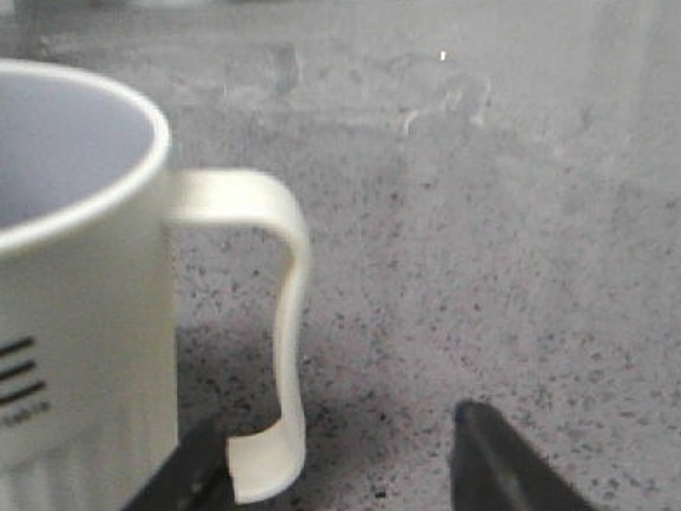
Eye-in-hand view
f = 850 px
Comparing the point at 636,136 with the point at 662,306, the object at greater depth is the point at 636,136.
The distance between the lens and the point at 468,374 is 248mm.
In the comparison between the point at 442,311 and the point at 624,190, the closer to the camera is the point at 442,311.
